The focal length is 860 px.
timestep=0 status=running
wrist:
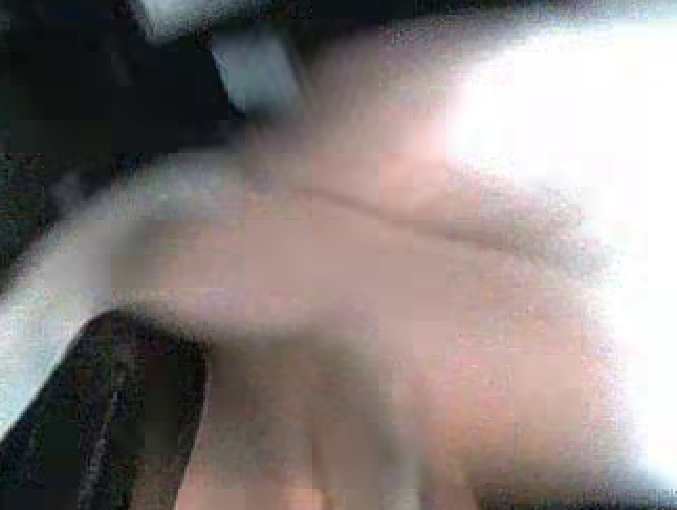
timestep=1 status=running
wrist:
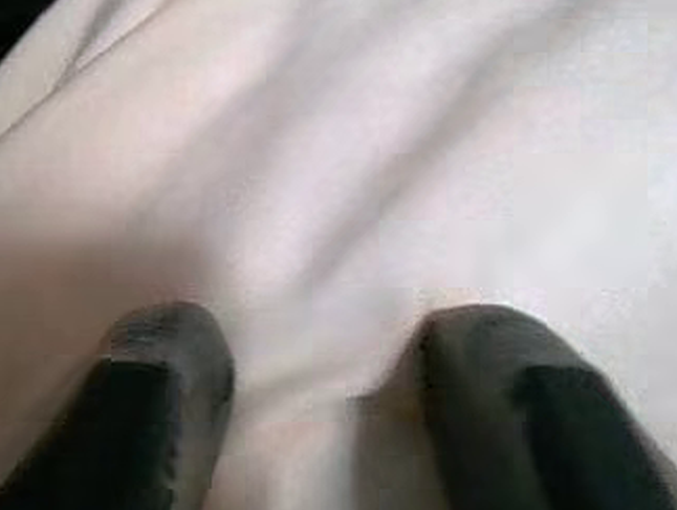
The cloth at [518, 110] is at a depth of 12.1 cm.
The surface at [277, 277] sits 11.1 cm from the camera.
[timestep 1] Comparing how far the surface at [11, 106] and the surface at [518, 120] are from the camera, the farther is the surface at [11, 106].
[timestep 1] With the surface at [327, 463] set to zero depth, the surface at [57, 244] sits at 2.7 cm.
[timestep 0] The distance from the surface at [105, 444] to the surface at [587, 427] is 3.6 cm.
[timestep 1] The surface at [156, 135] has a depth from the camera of 13.6 cm.
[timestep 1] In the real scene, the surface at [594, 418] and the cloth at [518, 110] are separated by 5.8 cm, point to point.
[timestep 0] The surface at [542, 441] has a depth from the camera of 6.6 cm.
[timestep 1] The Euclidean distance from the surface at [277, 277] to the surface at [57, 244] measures 3.8 cm.
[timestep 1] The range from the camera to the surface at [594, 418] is 7.4 cm.
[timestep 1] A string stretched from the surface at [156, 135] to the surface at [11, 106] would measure 3.8 cm.
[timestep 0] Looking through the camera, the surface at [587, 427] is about 6.5 cm away.
